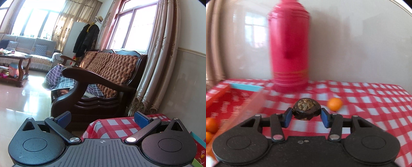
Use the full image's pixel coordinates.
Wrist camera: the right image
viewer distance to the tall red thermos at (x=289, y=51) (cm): 27.1
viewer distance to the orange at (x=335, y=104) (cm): 24.4
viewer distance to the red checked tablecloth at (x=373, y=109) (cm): 24.6
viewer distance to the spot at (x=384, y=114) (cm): 21.6
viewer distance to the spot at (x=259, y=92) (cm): 23.3
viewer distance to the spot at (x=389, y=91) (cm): 34.0
